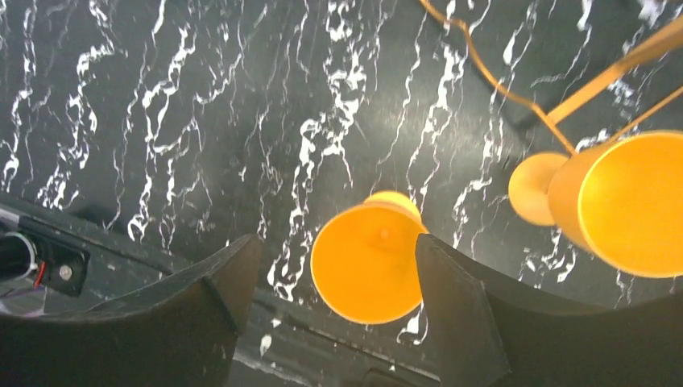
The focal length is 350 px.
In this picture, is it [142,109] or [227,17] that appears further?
[142,109]

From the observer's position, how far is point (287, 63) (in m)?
0.402

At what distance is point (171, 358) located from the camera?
77 mm

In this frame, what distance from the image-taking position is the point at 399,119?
0.383 meters

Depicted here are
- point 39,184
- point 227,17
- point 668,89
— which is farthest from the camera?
point 39,184

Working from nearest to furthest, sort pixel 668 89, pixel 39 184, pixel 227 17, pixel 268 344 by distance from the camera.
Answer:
pixel 668 89 < pixel 227 17 < pixel 268 344 < pixel 39 184

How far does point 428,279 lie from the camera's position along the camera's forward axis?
129 millimetres

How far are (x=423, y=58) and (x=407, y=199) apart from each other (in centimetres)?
15.3

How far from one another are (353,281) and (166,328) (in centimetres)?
20.4

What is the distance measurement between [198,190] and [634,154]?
1.403ft

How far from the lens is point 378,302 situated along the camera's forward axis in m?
0.254

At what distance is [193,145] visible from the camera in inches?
17.11

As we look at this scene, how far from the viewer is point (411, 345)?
0.404m

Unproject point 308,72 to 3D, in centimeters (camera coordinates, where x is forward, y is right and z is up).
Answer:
(39.8, -3.8, 14.2)

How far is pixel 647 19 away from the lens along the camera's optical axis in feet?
1.084

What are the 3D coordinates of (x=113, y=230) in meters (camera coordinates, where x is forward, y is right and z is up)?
(0.469, -0.309, -0.046)

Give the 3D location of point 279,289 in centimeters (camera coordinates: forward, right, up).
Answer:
(43.0, -7.8, -11.3)

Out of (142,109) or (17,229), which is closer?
(142,109)

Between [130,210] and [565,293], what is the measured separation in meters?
0.532

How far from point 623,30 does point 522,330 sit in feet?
1.331

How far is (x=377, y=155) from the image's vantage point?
0.392 m

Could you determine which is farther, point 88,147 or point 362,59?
point 88,147

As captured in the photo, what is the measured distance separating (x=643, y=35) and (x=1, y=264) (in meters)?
0.776
